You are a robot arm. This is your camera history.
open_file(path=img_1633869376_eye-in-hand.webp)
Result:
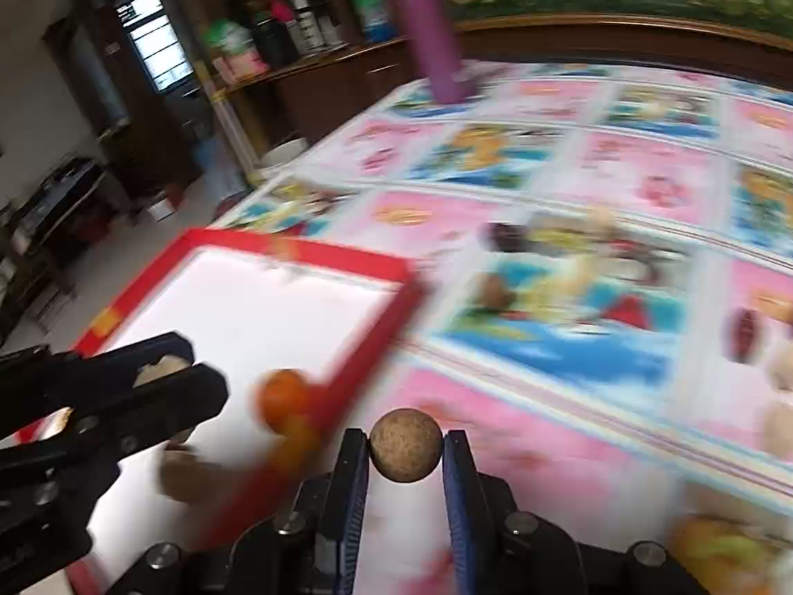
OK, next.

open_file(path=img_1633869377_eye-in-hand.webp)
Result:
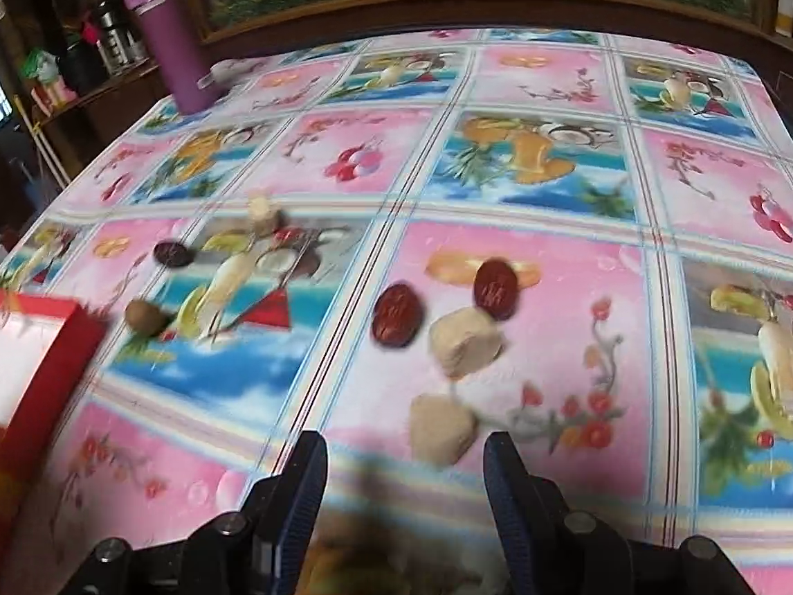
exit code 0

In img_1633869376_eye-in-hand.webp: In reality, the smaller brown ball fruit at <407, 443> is 21 millimetres wide.
